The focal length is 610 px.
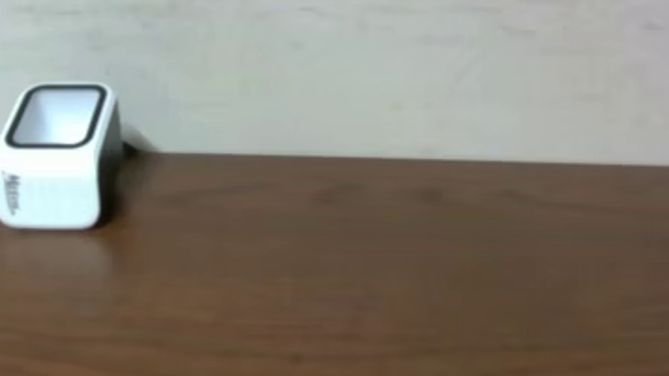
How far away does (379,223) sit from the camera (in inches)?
19.79

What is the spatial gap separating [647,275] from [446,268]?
0.139m

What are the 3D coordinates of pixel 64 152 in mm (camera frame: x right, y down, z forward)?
(-207, -28, 450)

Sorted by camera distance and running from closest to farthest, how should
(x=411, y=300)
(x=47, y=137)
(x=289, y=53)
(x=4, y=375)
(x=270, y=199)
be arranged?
(x=4, y=375) → (x=411, y=300) → (x=47, y=137) → (x=270, y=199) → (x=289, y=53)

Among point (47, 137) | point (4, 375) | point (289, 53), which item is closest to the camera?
point (4, 375)

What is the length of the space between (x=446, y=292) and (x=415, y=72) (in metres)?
0.243

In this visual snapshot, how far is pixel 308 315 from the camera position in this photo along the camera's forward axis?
0.389 metres

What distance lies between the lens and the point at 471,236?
0.491 meters

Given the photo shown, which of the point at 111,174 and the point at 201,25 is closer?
the point at 111,174

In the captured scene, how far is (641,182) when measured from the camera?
0.593m

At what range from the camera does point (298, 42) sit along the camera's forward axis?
57.3 cm

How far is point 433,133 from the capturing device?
0.612 m

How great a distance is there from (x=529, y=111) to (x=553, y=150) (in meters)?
0.049

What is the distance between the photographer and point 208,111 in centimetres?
59.9

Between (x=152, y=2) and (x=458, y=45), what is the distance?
0.279 meters

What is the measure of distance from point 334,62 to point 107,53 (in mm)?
216

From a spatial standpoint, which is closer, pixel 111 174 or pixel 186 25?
pixel 111 174

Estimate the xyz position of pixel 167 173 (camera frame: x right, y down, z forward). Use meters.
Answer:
(-0.160, -0.015, 0.572)

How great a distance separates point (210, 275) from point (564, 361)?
232 millimetres

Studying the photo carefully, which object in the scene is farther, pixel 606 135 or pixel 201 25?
pixel 606 135

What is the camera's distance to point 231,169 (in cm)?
58.6

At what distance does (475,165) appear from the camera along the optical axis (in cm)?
61.4

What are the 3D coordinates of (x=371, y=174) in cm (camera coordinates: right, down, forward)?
(3.3, -1.1, 58.4)
